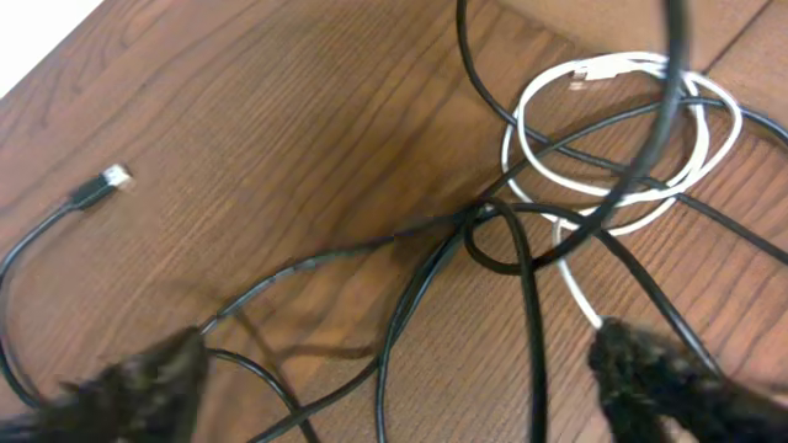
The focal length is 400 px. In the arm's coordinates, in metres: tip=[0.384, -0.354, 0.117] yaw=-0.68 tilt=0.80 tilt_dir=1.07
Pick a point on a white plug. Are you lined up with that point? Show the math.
White plug: pixel (590, 76)
Where the gripper would land if lowered straight down: (434, 367)
Gap right in the image ≈ 0.101 m
Gap up in the image ≈ 0.166 m
Image right, in the arm's axes = (cos(yaw), sin(yaw)) = (cos(-0.68), sin(-0.68)) = (0.778, -0.629)
Image up, in the arm's axes = (-sin(yaw), cos(yaw)) = (0.629, 0.778)
Move = gap right × image right + gap up × image up = 0.101 × (0.778, -0.629) + 0.166 × (0.629, 0.778) = (0.183, 0.066) m
Goal = tip + move = (0.384, -0.354) + (0.183, 0.066) = (0.567, -0.288) m
Distance to move = √(0.183² + 0.066²) = 0.195 m
Lined up (within 0.02 m)? 0.195 ≥ 0.02, so no
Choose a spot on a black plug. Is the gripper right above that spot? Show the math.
Black plug: pixel (105, 185)
Where the gripper would land if lowered straight down: (434, 367)
Gap right in the image ≈ -0.228 m
Gap up in the image ≈ 0.119 m
Image right, in the arm's axes = (cos(yaw), sin(yaw)) = (cos(-0.68), sin(-0.68)) = (0.778, -0.629)
Image up, in the arm's axes = (-sin(yaw), cos(yaw)) = (0.629, 0.778)
Move = gap right × image right + gap up × image up = -0.228 × (0.778, -0.629) + 0.119 × (0.629, 0.778) = (-0.103, 0.236) m
Goal = tip + move = (0.384, -0.354) + (-0.103, 0.236) = (0.281, -0.118) m
Distance to move = √((-0.103)² + 0.236²) = 0.257 m
Lined up (within 0.02 m)? 0.257 ≥ 0.02, so no
